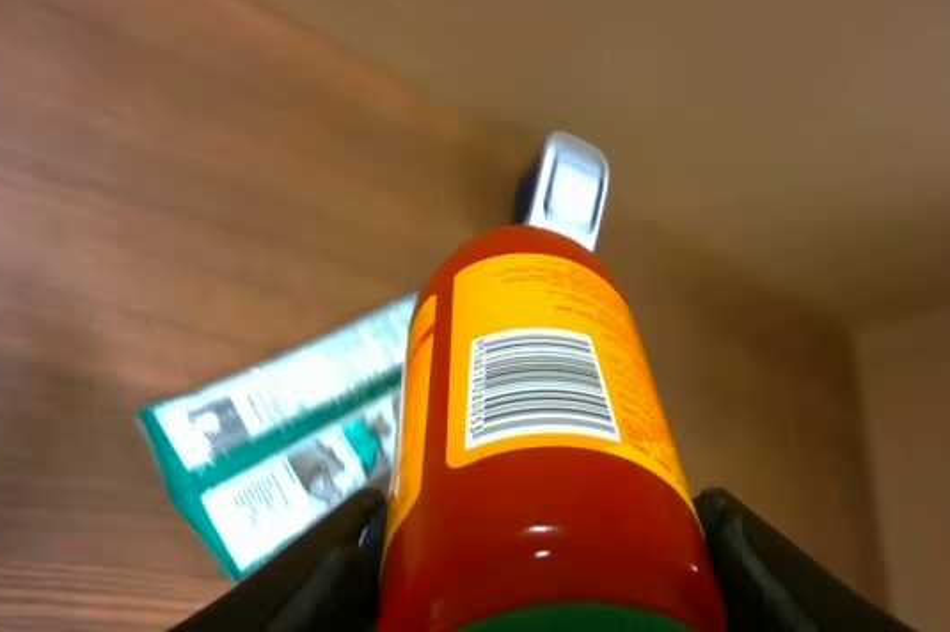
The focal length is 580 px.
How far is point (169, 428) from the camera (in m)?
0.40
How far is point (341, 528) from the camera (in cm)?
7.7
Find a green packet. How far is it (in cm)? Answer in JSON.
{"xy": [272, 442], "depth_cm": 43.9}
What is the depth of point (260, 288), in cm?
48.5
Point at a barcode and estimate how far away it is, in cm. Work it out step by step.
Position in the image: (537, 386)
Edges: (469, 390), (602, 382)
Span in the image = sqrt((602 - 469)^2 + (390 - 382)^2) = 133 px
True span ≈ 2.0 cm
Distance = focal length * true span / span in the image = 580 * 2.0 / 133 = 8.7 cm
